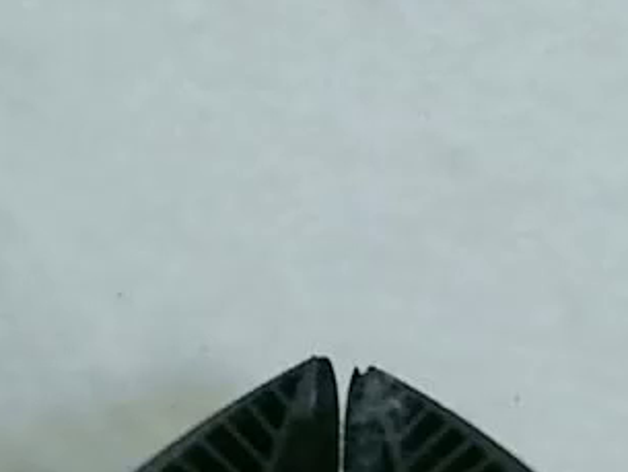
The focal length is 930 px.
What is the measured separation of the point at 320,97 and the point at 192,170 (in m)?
0.025

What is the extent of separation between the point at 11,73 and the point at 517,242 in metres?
0.087

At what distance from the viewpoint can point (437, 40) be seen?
16.2 cm

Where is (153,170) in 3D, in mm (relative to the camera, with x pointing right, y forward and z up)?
(-26, 152, 10)

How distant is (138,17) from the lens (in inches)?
6.11

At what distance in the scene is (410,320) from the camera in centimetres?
15.6

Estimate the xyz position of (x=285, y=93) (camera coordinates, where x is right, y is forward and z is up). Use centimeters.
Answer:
(-0.5, 15.7, 2.4)

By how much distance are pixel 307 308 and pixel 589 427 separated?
0.054 meters

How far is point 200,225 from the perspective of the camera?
0.152 meters

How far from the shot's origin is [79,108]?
152mm

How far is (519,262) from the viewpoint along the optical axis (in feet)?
0.527

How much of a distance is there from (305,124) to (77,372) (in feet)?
0.177

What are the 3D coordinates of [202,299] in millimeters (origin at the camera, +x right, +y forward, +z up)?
(-18, 151, -10)

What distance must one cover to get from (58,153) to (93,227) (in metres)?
0.013

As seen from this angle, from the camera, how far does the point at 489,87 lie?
0.163 metres

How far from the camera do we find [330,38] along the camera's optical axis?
160 mm

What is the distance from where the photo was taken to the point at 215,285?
0.496ft

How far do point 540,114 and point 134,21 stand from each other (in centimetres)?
7.1
